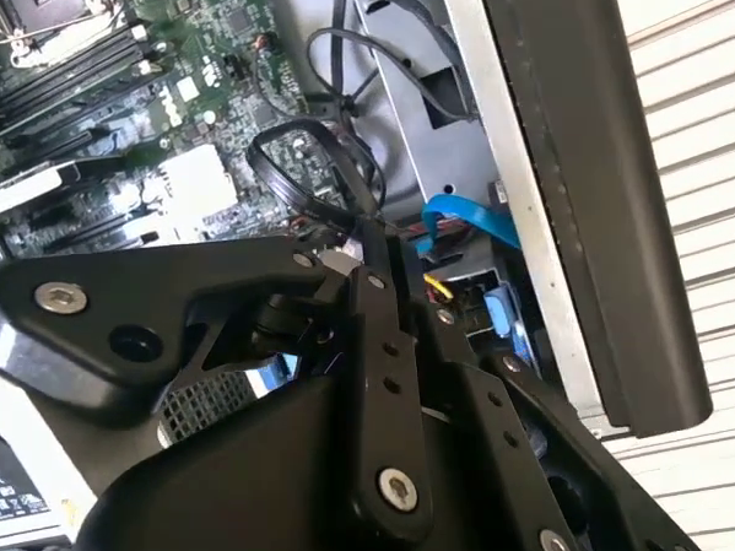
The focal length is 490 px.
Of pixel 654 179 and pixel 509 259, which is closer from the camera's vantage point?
pixel 654 179

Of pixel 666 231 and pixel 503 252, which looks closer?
pixel 666 231

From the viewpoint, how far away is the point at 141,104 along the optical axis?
338mm

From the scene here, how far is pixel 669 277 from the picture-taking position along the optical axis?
0.538ft

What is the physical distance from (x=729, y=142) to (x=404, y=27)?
0.226 meters

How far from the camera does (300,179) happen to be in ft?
1.088

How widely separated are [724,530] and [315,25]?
0.479 metres

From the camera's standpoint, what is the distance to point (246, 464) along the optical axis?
64 mm

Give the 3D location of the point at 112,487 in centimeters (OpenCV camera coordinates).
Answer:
(-3.0, 2.5, 5.6)

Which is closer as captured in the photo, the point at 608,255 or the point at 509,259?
the point at 608,255

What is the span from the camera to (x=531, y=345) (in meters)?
0.191

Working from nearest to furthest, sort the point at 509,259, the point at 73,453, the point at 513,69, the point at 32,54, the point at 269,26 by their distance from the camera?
the point at 73,453 → the point at 513,69 → the point at 509,259 → the point at 269,26 → the point at 32,54

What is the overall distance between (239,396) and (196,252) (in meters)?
0.222

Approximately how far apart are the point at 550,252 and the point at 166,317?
13.1cm

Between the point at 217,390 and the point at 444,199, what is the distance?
0.177 meters

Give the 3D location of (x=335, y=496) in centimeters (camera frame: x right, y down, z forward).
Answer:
(-0.4, 2.9, 6.4)

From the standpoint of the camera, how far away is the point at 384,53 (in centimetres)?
22.0

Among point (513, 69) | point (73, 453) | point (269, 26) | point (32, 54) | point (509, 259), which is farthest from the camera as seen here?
point (32, 54)

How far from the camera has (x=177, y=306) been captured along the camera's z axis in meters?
0.080

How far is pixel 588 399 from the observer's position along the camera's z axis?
0.179 metres

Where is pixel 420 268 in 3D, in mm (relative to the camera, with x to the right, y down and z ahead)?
(16, -2, 144)

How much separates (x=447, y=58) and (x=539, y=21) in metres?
0.075

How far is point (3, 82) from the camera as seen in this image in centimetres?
35.1
